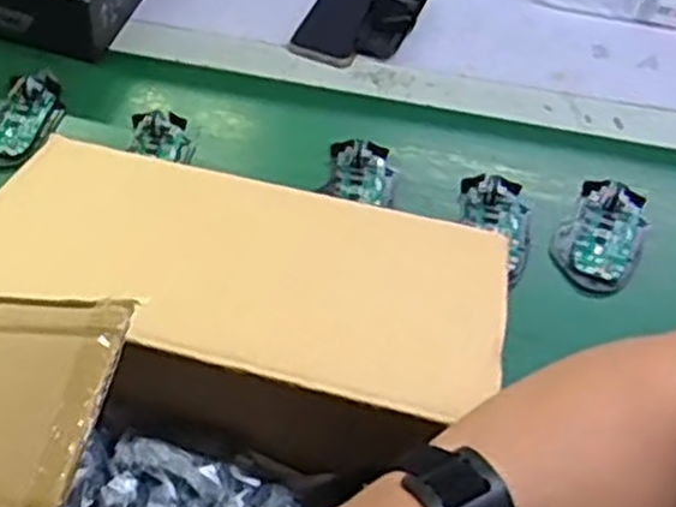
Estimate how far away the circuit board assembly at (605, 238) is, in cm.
81.5
